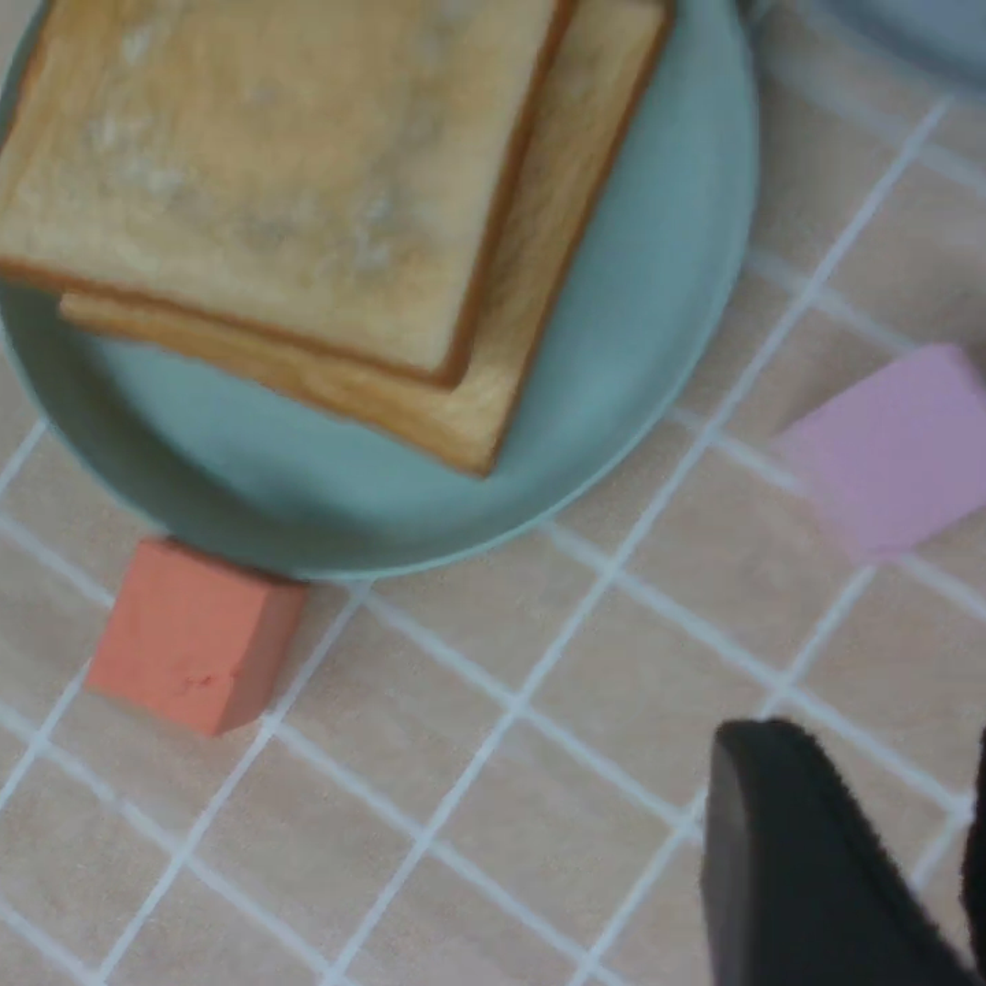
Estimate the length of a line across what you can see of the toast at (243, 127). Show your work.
Physical size ≈ 11.2 cm
Endpoints: (28, 74), (507, 192)
Size in the image = √((507 - 28)² + (192 - 74)²) = 493 px
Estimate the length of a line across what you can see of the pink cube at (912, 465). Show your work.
Physical size ≈ 3.4 cm
Endpoints: (859, 382), (949, 523)
Size in the image = √((949 - 859)² + (523 - 382)²) = 167 px
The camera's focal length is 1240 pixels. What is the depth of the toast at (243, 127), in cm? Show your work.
Depth = focal length · physical size / size in the image = 1240 · 11.2 / 493 = 28.2 cm
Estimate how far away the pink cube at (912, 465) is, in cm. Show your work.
Depth = focal length · physical size / size in the image = 1240 · 3.4 / 167 = 25.2 cm
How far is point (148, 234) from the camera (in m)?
0.273
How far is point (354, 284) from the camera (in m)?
0.265
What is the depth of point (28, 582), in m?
0.327
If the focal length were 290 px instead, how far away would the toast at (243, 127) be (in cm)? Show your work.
Depth = focal length · physical size / size in the image = 290 · 11.2 / 493 = 6.6 cm
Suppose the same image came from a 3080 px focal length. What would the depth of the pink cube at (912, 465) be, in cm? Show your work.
Depth = focal length · physical size / size in the image = 3080 · 3.4 / 167 = 62.7 cm
